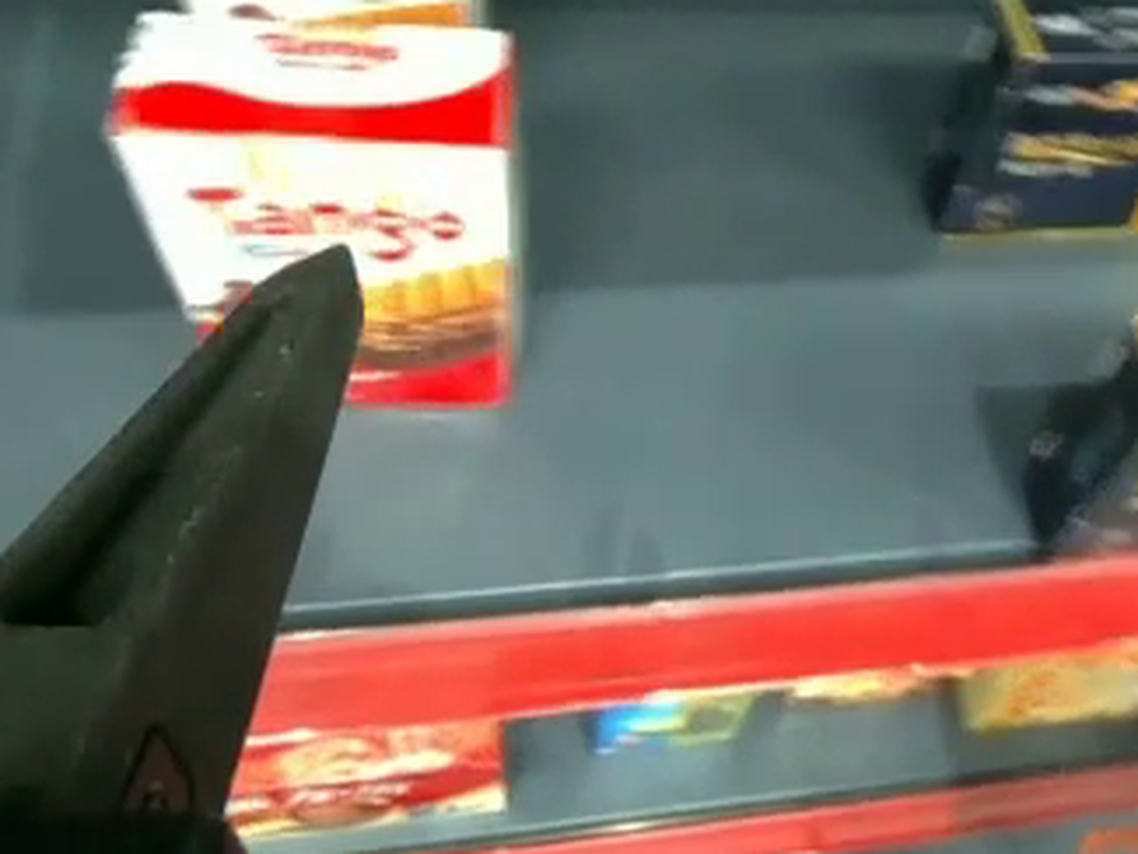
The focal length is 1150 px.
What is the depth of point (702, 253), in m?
0.497
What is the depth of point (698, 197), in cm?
51.8
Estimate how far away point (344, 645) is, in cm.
37.6
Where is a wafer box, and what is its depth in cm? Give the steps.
Pixel: (313, 141)
Endpoints: (137, 203), (515, 221)
Size in pixels = √((515 - 137)² + (221 - 203)²) = 378 px
Actual size ≈ 10.6 cm
Depth = focal length · actual size / size in pixels = 1150 · 10.6 / 378 = 32.2 cm
